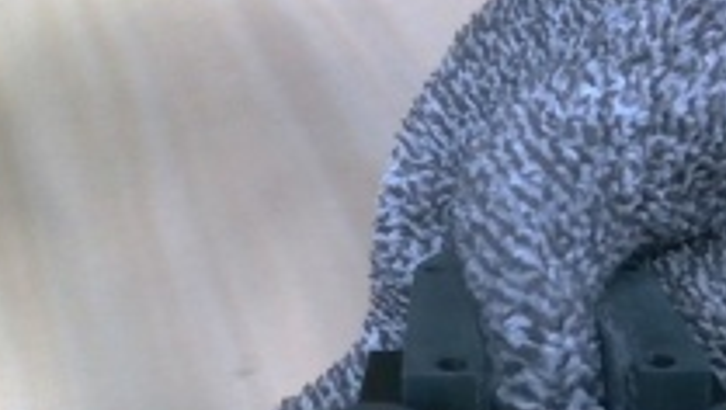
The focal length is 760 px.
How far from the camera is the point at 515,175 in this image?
0.090m

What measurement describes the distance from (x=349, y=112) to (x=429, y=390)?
16.4cm

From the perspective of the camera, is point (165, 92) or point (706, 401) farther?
point (165, 92)

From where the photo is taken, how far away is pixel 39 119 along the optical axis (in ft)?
0.842

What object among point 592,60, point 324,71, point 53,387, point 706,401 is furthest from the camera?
point 324,71

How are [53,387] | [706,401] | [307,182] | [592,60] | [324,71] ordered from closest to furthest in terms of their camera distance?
[706,401]
[592,60]
[53,387]
[307,182]
[324,71]

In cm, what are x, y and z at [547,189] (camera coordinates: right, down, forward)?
(2.2, -0.2, 8.8)

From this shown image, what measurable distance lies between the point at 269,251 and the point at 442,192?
0.364 feet

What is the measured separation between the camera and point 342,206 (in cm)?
21.1

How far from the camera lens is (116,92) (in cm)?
25.7

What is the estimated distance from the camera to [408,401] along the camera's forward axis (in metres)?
0.074

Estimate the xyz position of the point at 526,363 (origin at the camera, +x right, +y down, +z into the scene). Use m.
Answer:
(0.018, 0.018, 0.083)

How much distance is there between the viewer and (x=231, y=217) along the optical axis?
217mm

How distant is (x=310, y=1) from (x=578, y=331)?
0.202 meters

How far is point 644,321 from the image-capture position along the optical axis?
0.261 feet

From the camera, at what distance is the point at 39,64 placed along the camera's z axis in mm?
272

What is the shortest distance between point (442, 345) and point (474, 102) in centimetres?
4.0

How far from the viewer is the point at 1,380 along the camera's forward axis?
202 mm

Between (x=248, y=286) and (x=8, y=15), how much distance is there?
15.7cm

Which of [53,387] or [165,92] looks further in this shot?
[165,92]

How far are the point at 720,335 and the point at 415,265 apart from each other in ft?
0.130

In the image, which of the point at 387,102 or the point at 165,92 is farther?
the point at 165,92

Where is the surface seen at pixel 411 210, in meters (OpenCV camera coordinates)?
(0.007, 0.001, 0.108)
